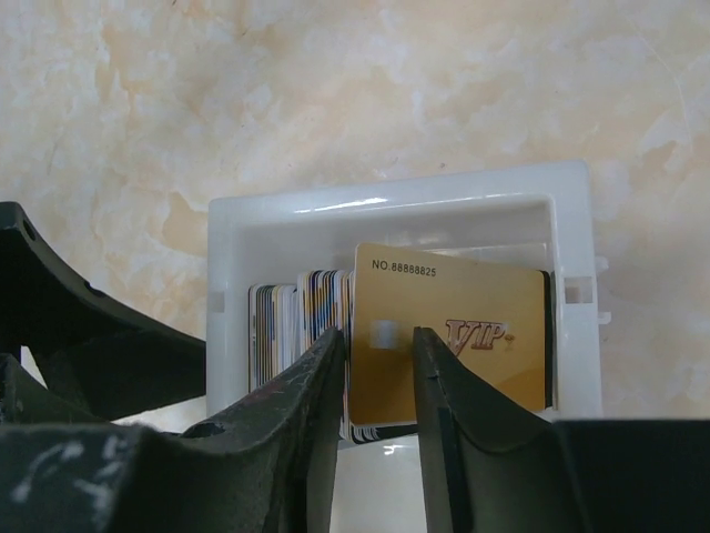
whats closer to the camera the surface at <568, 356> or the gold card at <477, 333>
The surface at <568, 356>
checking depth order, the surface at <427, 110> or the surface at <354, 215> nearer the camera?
The surface at <354, 215>
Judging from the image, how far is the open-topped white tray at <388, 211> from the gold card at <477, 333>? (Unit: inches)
~1.9 inches
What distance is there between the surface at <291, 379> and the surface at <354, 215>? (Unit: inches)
~2.4 inches
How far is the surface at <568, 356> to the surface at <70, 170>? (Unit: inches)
~12.1 inches
